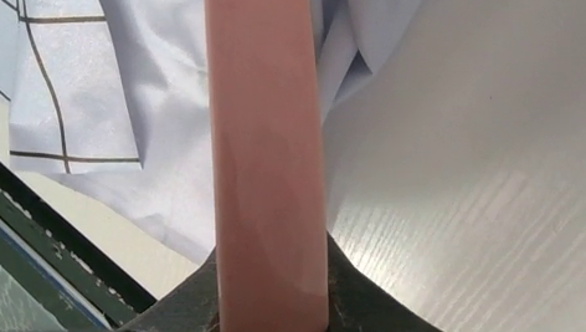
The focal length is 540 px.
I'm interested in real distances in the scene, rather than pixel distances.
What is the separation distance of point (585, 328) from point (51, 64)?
0.295 m

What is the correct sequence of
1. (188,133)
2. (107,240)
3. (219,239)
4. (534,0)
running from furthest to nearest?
(107,240) > (188,133) > (534,0) > (219,239)

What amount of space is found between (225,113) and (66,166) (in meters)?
0.291

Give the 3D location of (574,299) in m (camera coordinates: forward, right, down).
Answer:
(0.204, 0.107, 0.051)

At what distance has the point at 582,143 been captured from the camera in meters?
0.181

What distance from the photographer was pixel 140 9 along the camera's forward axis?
0.859ft

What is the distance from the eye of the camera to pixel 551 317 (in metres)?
0.212

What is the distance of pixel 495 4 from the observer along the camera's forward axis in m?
0.180

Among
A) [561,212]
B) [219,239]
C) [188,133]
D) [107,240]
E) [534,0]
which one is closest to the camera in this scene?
[219,239]

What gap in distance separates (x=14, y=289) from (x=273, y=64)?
588mm

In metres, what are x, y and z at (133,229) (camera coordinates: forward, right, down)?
(0.376, -0.113, 0.045)

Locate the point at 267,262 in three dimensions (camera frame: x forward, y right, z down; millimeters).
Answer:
(70, -3, 13)

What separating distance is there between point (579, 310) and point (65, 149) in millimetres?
284

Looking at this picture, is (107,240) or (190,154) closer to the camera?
(190,154)

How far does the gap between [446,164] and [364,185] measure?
0.042 meters

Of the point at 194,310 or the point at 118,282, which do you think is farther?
the point at 118,282

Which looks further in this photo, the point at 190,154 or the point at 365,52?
the point at 190,154

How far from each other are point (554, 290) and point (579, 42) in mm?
95

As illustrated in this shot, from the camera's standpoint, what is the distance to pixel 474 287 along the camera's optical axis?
0.228m

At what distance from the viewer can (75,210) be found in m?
0.417

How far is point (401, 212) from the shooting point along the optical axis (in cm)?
23.9

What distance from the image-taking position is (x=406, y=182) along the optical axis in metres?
0.230

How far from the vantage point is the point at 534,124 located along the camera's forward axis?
18.9 centimetres
